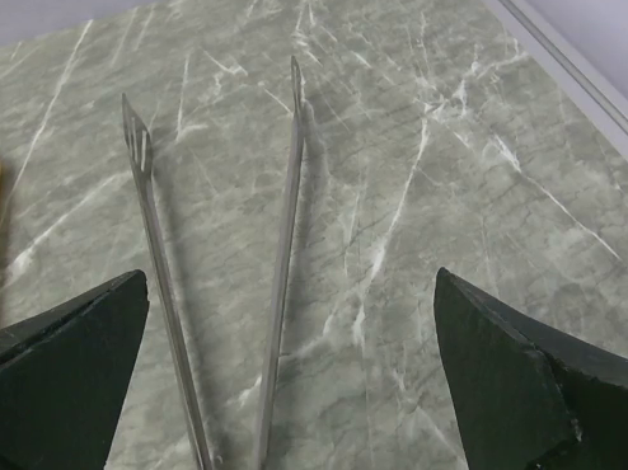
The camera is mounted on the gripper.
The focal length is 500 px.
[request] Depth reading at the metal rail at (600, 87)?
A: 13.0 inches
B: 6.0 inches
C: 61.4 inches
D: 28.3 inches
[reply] A
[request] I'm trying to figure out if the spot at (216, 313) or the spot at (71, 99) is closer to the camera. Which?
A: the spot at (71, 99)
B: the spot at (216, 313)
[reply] B
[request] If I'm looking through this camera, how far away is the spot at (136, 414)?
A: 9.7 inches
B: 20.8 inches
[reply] A
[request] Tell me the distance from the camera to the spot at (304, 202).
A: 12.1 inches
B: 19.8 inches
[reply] A
